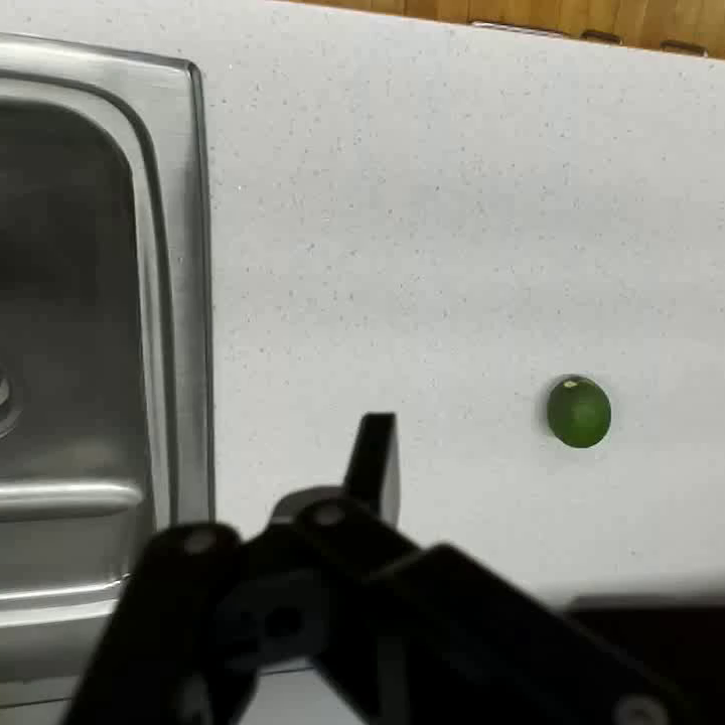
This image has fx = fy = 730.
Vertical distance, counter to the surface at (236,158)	0.00 metres
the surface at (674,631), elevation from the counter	0.49 metres
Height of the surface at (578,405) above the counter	0.04 metres
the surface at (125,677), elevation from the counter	0.48 metres
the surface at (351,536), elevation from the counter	0.46 metres
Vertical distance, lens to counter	0.54 metres
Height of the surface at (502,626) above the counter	0.49 metres
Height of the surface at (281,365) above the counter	0.00 metres
